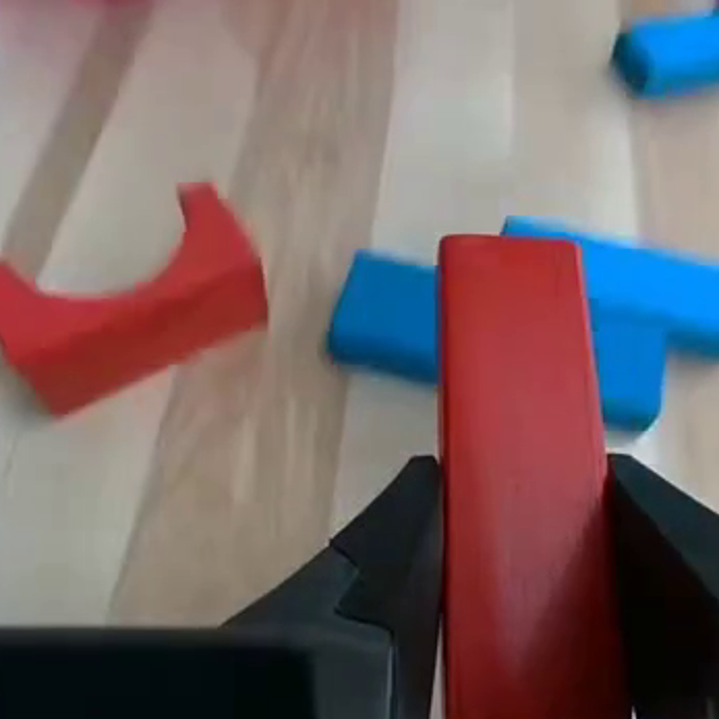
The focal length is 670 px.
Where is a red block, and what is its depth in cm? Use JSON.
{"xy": [531, 641], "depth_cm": 8.6}
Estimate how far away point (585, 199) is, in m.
0.227
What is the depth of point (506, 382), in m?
0.101
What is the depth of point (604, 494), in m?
0.094
